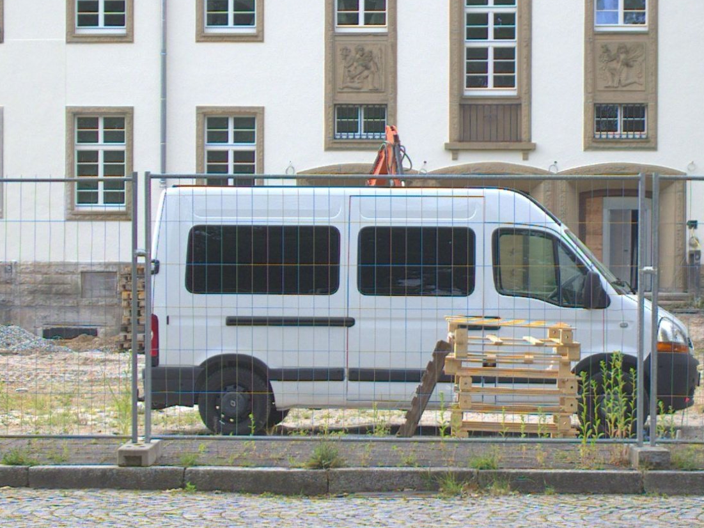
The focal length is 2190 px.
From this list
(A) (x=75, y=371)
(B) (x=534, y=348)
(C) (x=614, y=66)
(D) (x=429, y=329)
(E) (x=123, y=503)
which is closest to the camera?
(E) (x=123, y=503)

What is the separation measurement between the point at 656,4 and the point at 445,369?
2953 centimetres

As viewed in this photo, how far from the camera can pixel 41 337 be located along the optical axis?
4221 cm

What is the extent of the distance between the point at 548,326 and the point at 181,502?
4975mm

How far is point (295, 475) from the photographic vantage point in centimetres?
1487

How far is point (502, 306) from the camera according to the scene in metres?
20.6

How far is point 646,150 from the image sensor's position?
48.8 metres

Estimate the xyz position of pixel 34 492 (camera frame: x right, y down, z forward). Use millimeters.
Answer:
(-2140, 1532, 14777)

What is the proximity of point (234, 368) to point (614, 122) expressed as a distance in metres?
29.0

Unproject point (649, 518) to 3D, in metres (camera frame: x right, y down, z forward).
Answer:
(1.78, 1.52, 13.09)

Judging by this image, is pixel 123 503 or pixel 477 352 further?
pixel 477 352

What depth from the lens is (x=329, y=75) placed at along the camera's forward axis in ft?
162

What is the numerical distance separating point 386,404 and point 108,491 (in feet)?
20.2

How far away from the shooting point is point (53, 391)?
28.8 m

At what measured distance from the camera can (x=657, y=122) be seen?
48919 millimetres

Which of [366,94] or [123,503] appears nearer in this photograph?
[123,503]

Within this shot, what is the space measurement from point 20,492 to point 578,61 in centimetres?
3541

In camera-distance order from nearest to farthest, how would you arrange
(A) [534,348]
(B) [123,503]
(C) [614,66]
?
(B) [123,503] < (A) [534,348] < (C) [614,66]

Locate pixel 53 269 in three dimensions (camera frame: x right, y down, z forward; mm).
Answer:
(-6802, 123, 49864)

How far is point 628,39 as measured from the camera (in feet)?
160

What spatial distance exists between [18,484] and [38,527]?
9.27 ft

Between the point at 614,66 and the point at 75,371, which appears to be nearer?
the point at 75,371

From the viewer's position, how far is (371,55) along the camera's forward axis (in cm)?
4921
